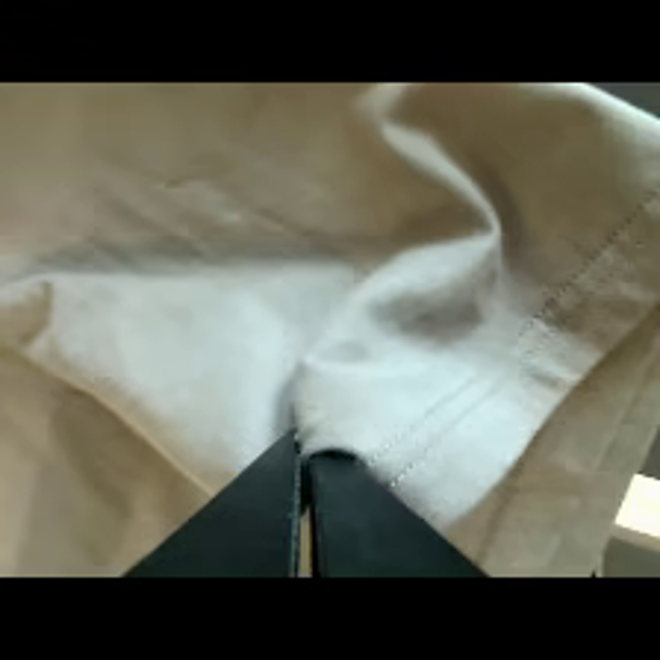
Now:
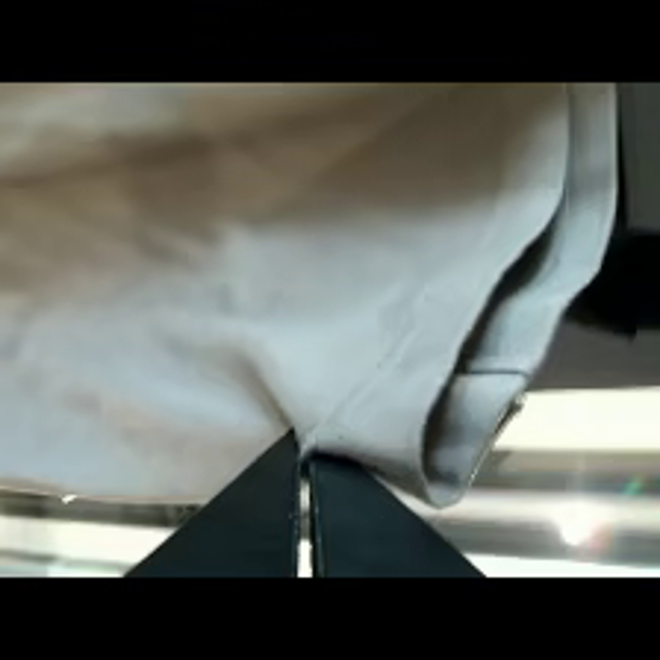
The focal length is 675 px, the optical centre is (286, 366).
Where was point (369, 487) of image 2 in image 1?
on the gripper
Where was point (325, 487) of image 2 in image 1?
on the gripper
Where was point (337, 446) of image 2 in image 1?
moved
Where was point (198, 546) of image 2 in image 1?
on the gripper
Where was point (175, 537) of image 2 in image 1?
on the gripper
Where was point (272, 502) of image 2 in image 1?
on the gripper
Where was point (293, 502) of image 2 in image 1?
on the gripper
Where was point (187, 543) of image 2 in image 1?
on the gripper
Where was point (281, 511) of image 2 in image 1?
on the gripper
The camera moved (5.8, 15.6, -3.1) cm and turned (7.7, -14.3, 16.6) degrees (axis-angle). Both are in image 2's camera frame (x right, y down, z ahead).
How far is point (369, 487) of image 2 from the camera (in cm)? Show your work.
In image 1: it moves with the camera, so can't triangulate
Estimated depth: about 12.9 cm
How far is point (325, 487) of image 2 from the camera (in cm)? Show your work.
In image 1: it moves with the camera, so can't triangulate
Estimated depth: about 13.0 cm
